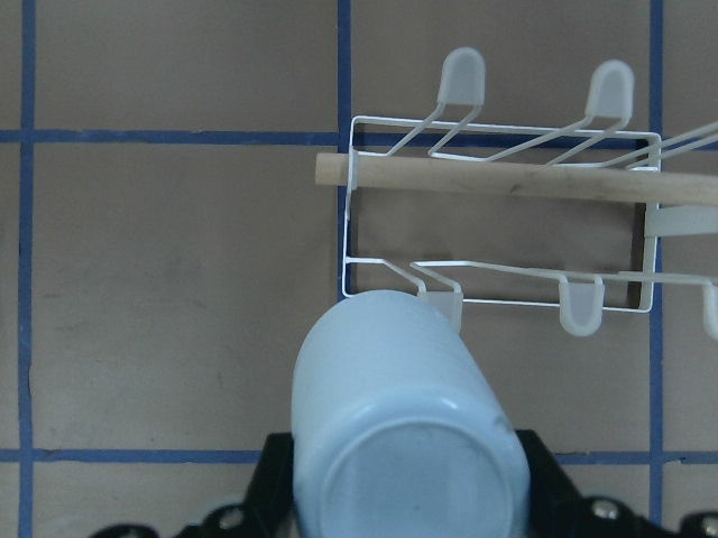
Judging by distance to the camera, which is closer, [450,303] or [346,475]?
[346,475]

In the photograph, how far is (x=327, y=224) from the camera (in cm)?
39.2

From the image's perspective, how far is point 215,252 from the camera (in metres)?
0.391

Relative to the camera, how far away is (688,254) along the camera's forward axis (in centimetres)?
39.5

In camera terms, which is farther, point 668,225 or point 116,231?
point 116,231

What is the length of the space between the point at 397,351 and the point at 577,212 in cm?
29.3

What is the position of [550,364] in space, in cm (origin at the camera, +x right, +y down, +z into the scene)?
(14.3, 7.2, 39.4)

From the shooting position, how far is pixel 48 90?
388 mm

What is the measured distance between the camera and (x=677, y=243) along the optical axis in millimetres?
395

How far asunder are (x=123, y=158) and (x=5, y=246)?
0.111 metres

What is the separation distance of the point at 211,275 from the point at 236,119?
118 millimetres

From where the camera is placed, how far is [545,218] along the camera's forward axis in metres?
0.393

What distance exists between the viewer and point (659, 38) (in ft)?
1.288

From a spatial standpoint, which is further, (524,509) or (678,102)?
(678,102)

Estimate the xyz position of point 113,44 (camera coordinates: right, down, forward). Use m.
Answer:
(-0.185, -0.168, 0.388)

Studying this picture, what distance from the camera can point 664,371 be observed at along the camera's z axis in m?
0.395

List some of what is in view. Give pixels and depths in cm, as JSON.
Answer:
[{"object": "wooden dowel", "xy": [471, 177], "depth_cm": 21.9}]

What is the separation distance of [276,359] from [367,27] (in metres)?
0.258
